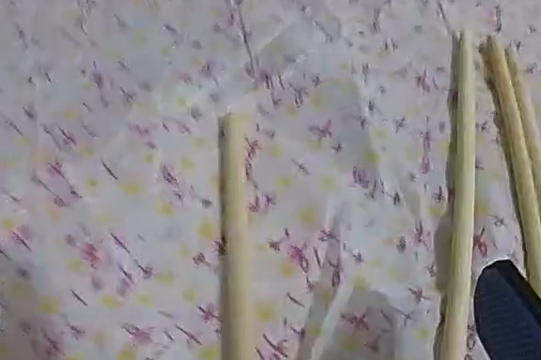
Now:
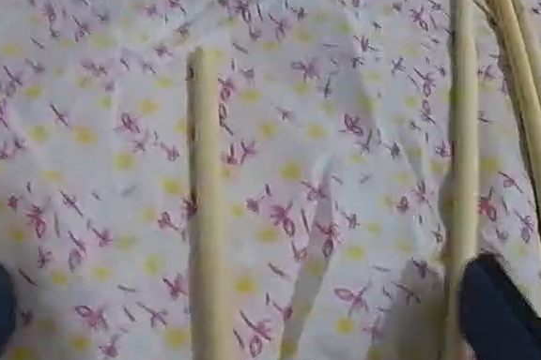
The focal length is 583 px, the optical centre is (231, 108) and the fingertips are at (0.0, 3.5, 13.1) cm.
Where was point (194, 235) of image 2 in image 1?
[224, 270]
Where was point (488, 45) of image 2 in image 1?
[485, 102]
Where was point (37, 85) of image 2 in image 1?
[90, 145]
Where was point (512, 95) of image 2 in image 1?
[504, 146]
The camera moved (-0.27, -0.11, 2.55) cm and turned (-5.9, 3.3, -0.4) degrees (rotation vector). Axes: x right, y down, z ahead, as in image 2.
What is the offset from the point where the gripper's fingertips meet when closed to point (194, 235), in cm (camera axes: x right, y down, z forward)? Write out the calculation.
In image 1: (224, 270)
Lens distortion: too large to triangulate
Depth ≈ 12.4 cm
Right of the camera = (x − centre x) × depth ÷ focal length = (194 − 231) × 12.4 ÷ 583 = -0.8 cm
Down from the camera = (y − centre y) × depth ÷ focal length = (235 − 108) × 12.4 ÷ 583 = 2.7 cm
Offset = (right, down, depth) − fingertips = (-0.8, 2.7, 12.4) − (0.0, 3.5, 13.1) = (-0.8, -0.8, -0.7) cm
Between the fingers? yes
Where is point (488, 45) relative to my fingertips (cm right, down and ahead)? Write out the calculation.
In image 1: (485, 102)
Lens distortion: significant, but it mostly cancels in the depth
Corrected for the turn = (485, 102) rotated by (5.9, -3.3, 0.4) degrees = (448, 44)
Disparity in x = 448 − 488 = -40 px
Pixels from centre = 448 − 231 = 217 px
Depth = (focal length × move right − pixels from centre × move ahead) ÷ disparity = (583 × (-0.27) − 217 × 2.55) ÷ (-40) = (-157.41 − 553.35) ÷ (-40) = -710.76 ÷ (-40) = 17.8 cm
Right of the camera ≈ 8.5 cm
Down from the camera ≈ -2.1 cm
Offset = (right, down, depth) − fingertips = (8.5, -2.1, 17.8) − (0.0, 3.5, 13.1) = (8.5, -5.6, 4.7) cm
Between the fingers? no
